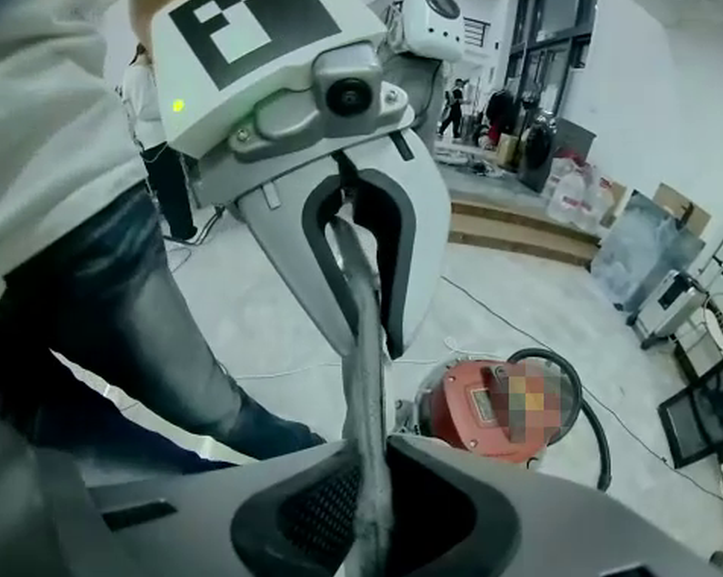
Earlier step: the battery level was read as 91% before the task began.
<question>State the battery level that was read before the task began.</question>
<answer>The battery level was read as 91%.</answer>
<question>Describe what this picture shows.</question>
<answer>A gripper is working in a cluttered indoor room with a pale floor, with a person in jeans close by on the left and a red machine with a black hose on the floor.</answer>
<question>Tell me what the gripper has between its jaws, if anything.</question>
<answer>It is holding a long, thin, grey strip of soft-looking material.</answer>
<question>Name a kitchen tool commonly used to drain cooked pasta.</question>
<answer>A colander</answer>
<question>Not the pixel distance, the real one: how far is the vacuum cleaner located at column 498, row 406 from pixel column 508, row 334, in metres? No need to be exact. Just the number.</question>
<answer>0.83</answer>
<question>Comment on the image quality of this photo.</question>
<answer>Wide-angle distortion, slightly soft, muted colours</answer>
